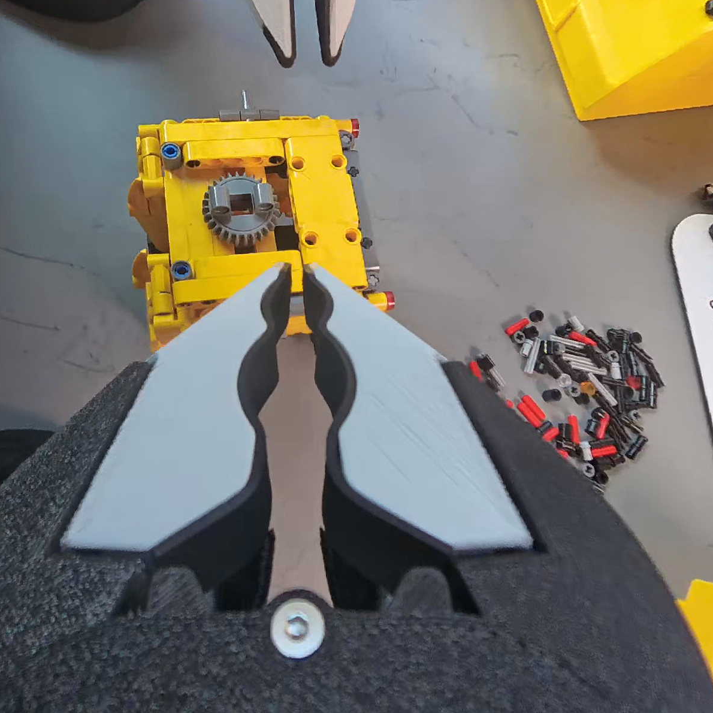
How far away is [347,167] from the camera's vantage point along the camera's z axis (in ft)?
0.651

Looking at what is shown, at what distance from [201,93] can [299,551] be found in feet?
0.917

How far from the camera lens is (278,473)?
0.262 metres

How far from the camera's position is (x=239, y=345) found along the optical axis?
98 mm

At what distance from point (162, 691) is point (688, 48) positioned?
1.184 ft

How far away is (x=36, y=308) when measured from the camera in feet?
0.795

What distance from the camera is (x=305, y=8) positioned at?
31.6cm

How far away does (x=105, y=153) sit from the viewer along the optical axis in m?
0.265

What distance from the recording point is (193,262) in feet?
0.545

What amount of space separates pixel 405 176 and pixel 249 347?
0.823ft

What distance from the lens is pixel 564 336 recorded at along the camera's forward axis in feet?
1.040

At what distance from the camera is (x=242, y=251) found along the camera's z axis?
17.7 centimetres

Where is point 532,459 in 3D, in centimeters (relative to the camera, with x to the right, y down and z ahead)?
(2.7, 1.6, 8.1)

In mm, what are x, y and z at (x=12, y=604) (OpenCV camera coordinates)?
(-41, 29, 56)

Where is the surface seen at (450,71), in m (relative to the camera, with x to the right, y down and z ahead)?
(0.065, -0.203, 0.337)

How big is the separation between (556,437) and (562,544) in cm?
24.9
